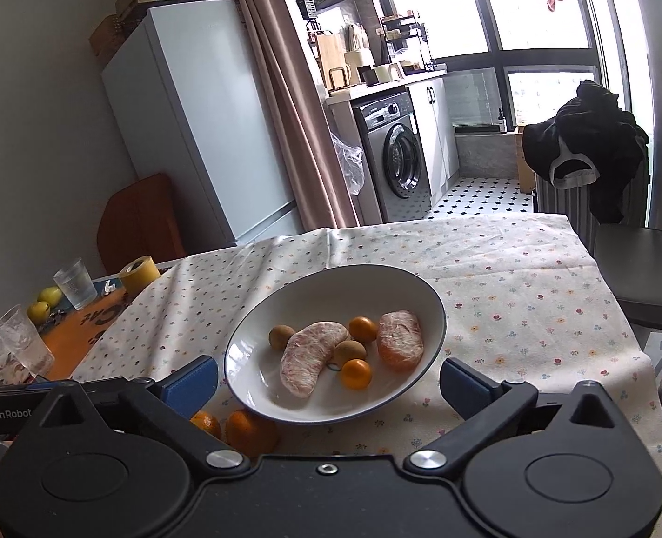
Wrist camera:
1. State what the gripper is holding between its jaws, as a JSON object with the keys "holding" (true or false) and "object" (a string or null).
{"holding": false, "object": null}
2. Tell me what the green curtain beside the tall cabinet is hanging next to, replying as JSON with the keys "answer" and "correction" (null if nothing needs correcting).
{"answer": "It hangs between the tall grey cabinet and the area with the washing machine.", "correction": "The curtain is a brownish pink, not green."}
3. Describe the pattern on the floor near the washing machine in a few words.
White with small black diamond-like spots
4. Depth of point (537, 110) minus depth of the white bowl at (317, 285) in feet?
5.7
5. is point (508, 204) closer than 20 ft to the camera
Yes.
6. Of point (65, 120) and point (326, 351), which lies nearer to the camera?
point (326, 351)
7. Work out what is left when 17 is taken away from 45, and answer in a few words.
28
